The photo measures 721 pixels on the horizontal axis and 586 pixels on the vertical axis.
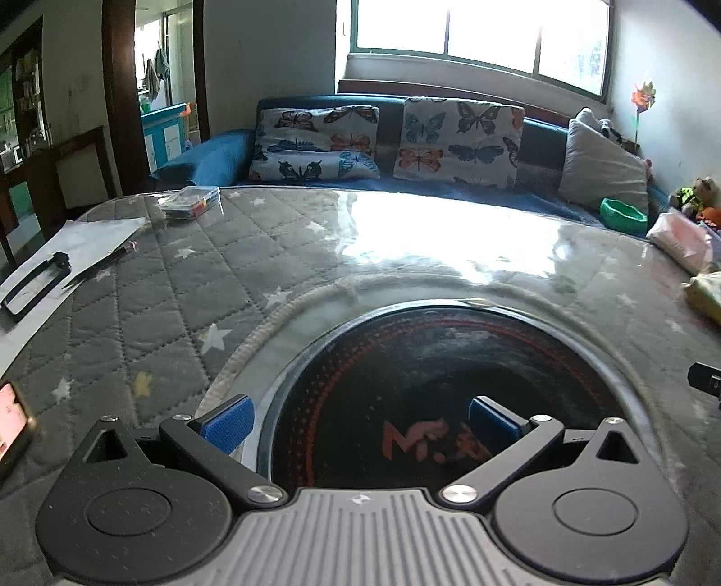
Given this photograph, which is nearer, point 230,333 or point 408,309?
point 230,333

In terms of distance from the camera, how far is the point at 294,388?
0.617 ft

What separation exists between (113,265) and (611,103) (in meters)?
3.15

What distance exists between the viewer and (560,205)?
134.5 centimetres

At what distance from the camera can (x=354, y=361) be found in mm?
206

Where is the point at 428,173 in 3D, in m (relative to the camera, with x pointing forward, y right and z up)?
(1.445, 0.306, 0.671)

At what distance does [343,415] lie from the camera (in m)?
0.18

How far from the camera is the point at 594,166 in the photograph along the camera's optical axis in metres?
1.33

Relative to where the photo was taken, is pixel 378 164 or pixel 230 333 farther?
pixel 378 164

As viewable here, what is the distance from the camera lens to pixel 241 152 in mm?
1376

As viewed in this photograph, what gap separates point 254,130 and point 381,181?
2.549 ft

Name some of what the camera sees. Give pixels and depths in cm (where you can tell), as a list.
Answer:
- phone [14,424]
- black clip [36,284]
- table [180,289]: 25.2 cm
- pen [99,266]: 27.7 cm
- green bowl [624,217]: 112.0 cm
- round black inset plate [428,397]: 18.7 cm

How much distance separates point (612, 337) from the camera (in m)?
0.23

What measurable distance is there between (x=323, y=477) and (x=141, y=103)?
154.55 inches

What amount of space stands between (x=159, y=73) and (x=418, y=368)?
4.25m

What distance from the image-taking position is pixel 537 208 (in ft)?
4.17

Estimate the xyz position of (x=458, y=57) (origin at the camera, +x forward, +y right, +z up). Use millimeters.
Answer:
(1834, 706, 1904)

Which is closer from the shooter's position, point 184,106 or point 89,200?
point 89,200
